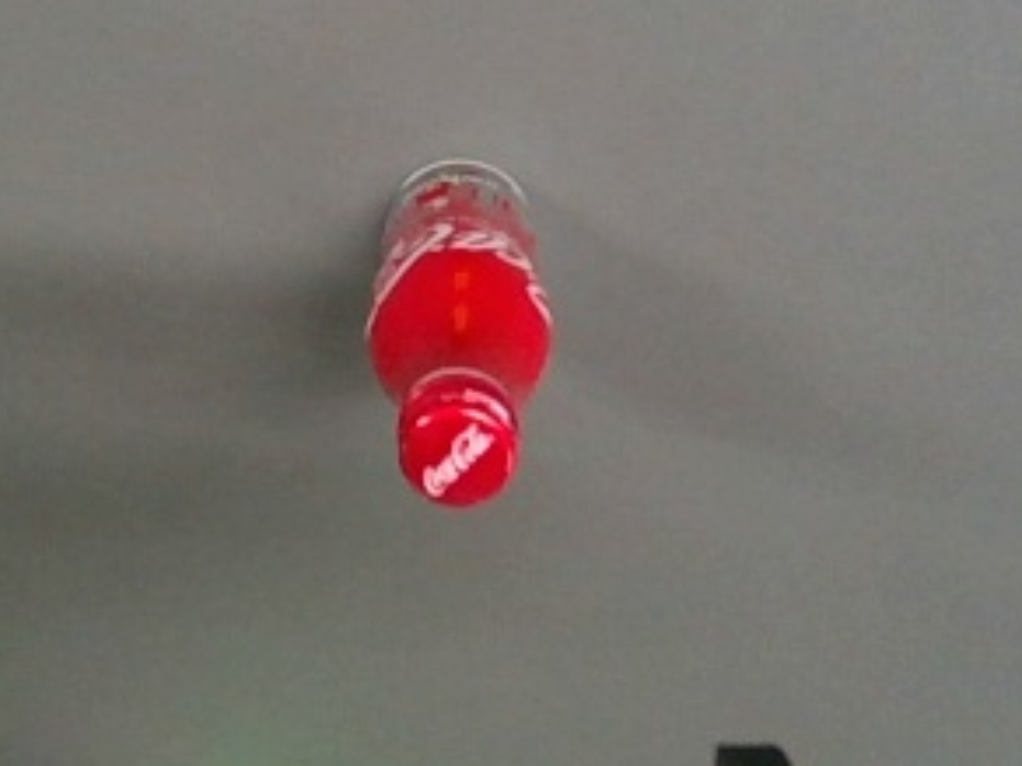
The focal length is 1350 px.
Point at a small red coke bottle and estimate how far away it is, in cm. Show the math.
Location: (460, 309)
Endpoints: (369, 334), (551, 334)
Span in pixels = 551 - 369 = 182 px
Real span ~ 4.9 cm
Depth = focal length * real span / span in pixels = 1350 * 4.9 / 182 = 36.3 cm
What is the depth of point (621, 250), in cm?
48.0
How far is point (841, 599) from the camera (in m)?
0.52
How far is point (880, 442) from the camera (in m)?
0.50
